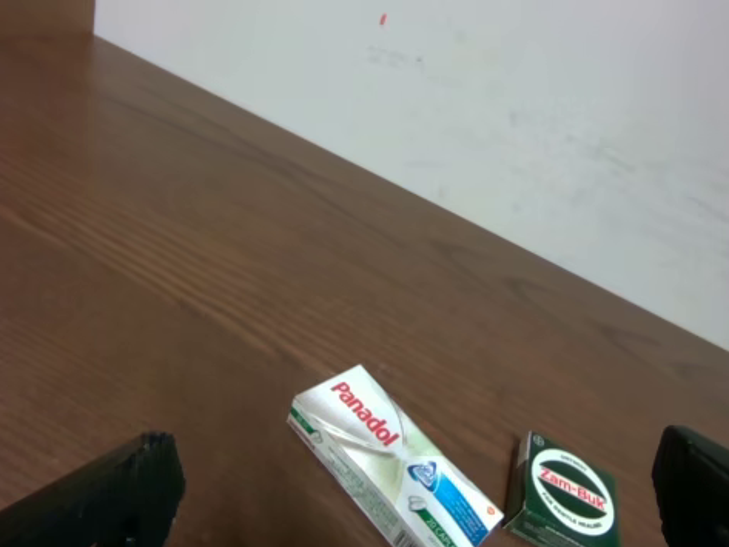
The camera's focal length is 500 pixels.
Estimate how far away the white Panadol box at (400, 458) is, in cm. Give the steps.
Physical size ~ 4.9 cm
Edges: (357, 499), (425, 435)
Size in pixels = sqrt((425 - 357)**2 + (499 - 435)**2) = 93 px
Distance = focal length * physical size / size in pixels = 500 * 4.9 / 93 = 26.3 cm
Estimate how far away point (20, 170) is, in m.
0.38
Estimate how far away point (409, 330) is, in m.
0.40
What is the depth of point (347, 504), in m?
0.26
